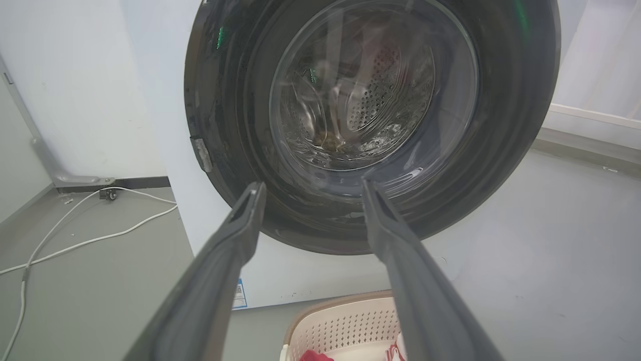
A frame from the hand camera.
How far off is the spot at pixel 146,198 from the spot at pixel 250,27 in meters? -> 1.000
Please report the distance between the lens and the spot at pixel 146,198. Use meters. -> 0.993
How far from the camera would you say the spot at pixel 338,97 is in meters? -> 0.382
How far does the camera sit from the spot at pixel 119,330 in meters? -> 0.551
Looking from the camera, how much further away is the spot at pixel 250,27 than the spot at pixel 417,252 in meters? -> 0.197
Estimate how far from the lens the spot at pixel 515,146 is. Use meters. -> 0.375
What depth would a depth sensor at the camera report for the spot at pixel 555,291 in meters? -> 0.650
